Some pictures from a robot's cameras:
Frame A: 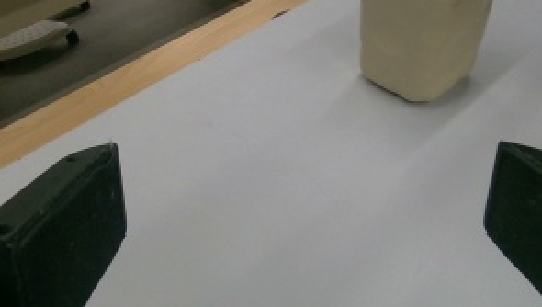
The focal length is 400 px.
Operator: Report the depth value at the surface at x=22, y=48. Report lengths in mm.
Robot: 1528 mm
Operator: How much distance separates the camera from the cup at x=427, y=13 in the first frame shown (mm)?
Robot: 275 mm
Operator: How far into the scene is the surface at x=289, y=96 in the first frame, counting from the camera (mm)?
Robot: 372 mm
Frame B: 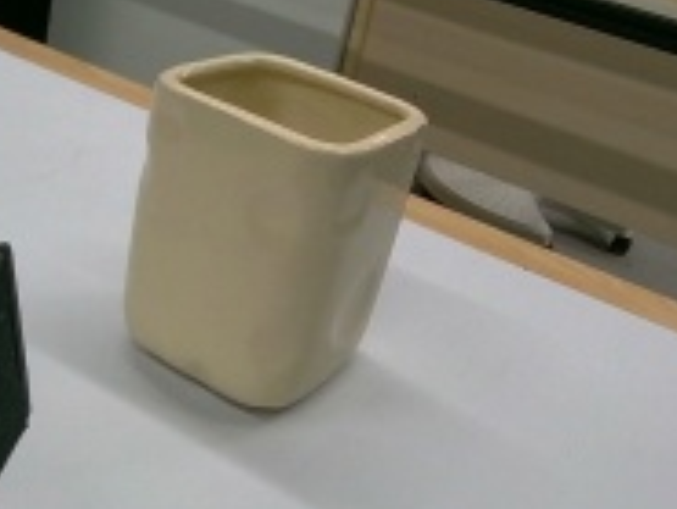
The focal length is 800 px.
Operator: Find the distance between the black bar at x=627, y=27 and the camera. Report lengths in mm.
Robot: 1045 mm
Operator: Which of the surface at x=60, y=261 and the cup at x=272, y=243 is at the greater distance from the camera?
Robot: the surface at x=60, y=261
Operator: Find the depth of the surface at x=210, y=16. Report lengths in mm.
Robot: 1626 mm
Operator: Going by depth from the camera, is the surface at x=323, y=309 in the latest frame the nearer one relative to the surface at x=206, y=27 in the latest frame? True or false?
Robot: true
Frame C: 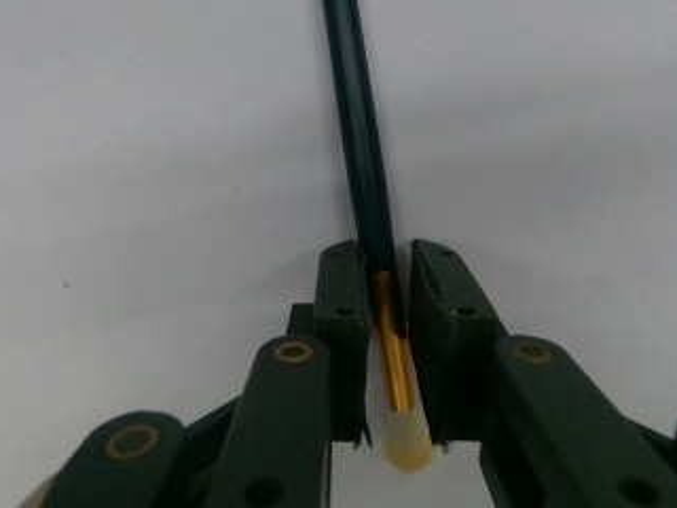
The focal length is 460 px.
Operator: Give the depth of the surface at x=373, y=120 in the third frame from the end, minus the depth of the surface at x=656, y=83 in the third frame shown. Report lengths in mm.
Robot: 240 mm
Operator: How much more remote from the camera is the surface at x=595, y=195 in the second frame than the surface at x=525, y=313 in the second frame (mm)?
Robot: 1018 mm
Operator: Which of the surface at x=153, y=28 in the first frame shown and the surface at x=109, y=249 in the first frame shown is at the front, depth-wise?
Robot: the surface at x=109, y=249 in the first frame shown
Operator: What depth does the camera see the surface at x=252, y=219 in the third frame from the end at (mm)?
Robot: 286 mm
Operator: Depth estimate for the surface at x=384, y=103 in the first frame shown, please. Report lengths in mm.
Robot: 349 mm
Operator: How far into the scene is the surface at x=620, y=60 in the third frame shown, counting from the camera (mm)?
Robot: 96 mm
